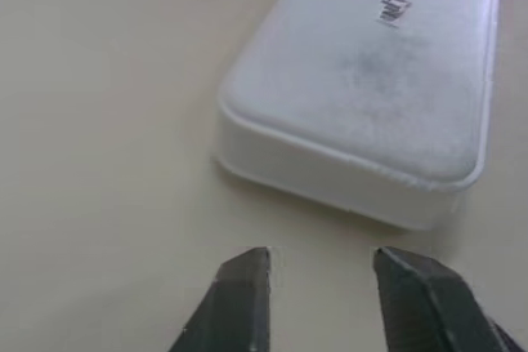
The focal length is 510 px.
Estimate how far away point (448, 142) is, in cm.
15.1
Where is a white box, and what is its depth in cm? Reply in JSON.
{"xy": [353, 99], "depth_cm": 15.6}
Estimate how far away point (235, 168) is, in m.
0.160
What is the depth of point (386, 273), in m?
0.089
